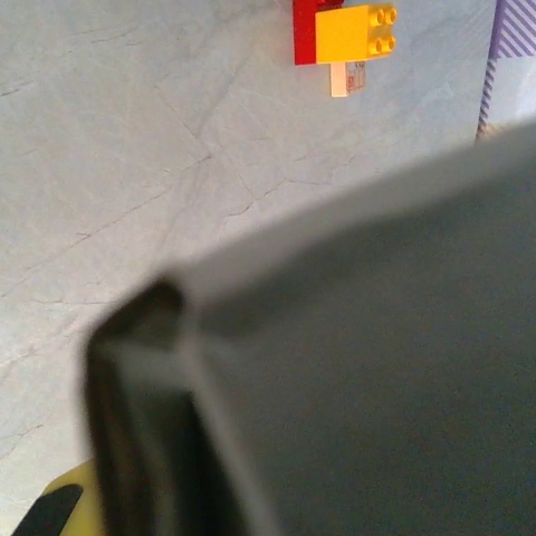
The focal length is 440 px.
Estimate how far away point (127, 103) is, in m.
0.238
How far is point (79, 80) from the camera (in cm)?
21.7
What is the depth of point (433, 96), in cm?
48.0
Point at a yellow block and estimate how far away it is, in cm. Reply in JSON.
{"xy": [351, 34], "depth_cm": 27.9}
